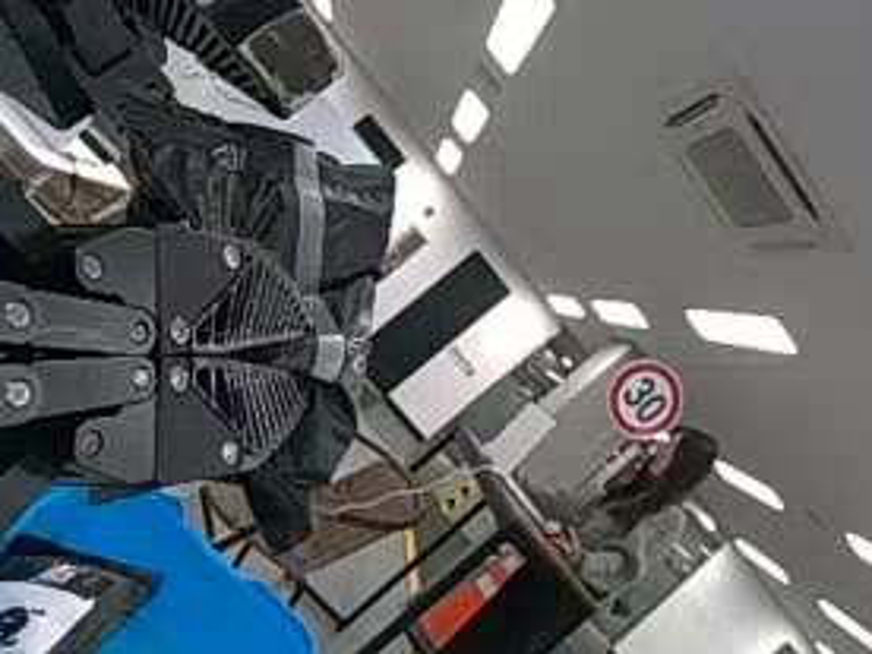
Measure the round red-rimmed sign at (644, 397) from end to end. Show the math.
Actual size: about 44.7 cm
Endpoints: (644, 361), (644, 437)
Size in pixels = 437 - 361 = 76 px
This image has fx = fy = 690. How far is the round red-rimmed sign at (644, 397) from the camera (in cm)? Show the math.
Distance = focal length * actual size / size in pixels = 690 * 44.7 / 76 = 405.8 cm
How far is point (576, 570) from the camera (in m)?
2.243
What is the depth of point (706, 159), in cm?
349.8
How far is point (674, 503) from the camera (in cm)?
244.0
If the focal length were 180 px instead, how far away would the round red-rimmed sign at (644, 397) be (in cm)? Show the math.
Distance = focal length * actual size / size in pixels = 180 * 44.7 / 76 = 105.9 cm
